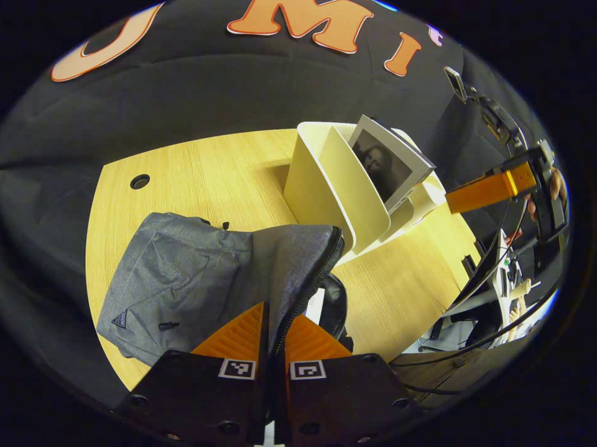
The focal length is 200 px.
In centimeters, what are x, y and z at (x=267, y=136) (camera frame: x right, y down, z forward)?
(-8.8, -31.4, 56.6)

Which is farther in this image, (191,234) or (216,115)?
(216,115)

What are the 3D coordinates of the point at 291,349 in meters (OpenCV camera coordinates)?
(-0.001, 0.073, 0.083)

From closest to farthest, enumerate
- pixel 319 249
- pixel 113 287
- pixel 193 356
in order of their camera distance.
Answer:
1. pixel 193 356
2. pixel 319 249
3. pixel 113 287

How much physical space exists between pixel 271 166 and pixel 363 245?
0.316 metres

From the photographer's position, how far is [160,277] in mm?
249

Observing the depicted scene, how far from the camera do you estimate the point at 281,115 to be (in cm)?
55.5

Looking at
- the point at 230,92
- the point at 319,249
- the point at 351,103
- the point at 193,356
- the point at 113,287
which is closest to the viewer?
the point at 193,356

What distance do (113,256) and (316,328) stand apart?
1.312ft

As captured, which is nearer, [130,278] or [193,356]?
[193,356]

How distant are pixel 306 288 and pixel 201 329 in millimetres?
225

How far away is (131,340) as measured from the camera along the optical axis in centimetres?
16.3

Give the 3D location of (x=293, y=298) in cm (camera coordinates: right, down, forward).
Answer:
(-0.2, 5.3, 11.5)

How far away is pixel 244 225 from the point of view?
15.00 inches

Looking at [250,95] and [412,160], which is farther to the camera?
[250,95]

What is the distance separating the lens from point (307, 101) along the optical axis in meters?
0.540

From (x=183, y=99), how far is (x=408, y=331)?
2.710 feet

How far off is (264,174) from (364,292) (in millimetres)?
382

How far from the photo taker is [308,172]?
32.5cm

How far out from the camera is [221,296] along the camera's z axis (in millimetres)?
267

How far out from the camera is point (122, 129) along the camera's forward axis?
0.983ft

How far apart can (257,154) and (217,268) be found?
14.56 inches

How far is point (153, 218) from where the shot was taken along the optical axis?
294 mm
